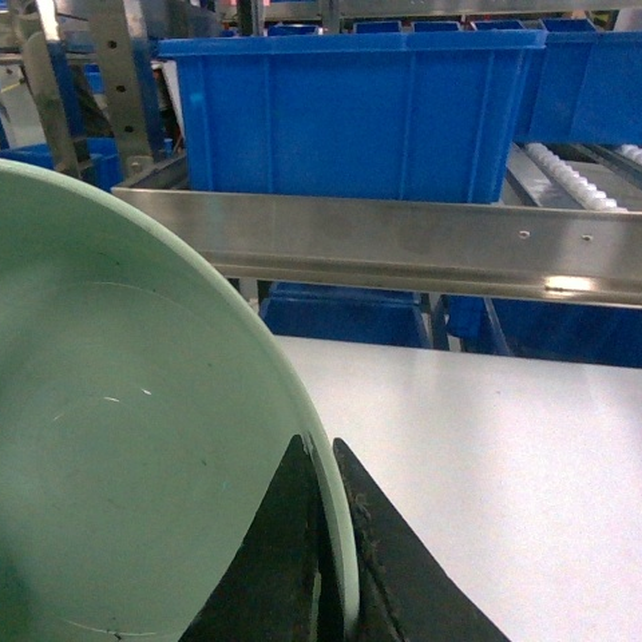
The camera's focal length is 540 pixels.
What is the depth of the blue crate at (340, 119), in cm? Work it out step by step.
True size: about 32.3 cm
Endpoints: (185, 122), (515, 116)
Size in the image = sqrt((515 - 185)^2 + (122 - 116)^2) = 330 px
Depth = focal length * true size / size in the image = 540 * 32.3 / 330 = 52.9 cm
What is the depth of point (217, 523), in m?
0.116
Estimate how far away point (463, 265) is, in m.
0.557
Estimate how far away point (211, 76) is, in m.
0.529
